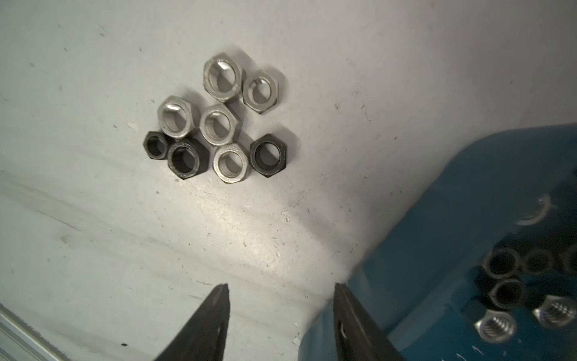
The physical width of the black nut at (267, 169) comes out to 1.0 in.
The physical width of the small silver nut at (179, 113) comes out to 1.0 in.
The camera is separated from the small silver nut at (179, 113) by 5.4 in.
The 3D distance between the small silver nut at (179, 113) and the black nut at (267, 169) comes to 2.8 in.
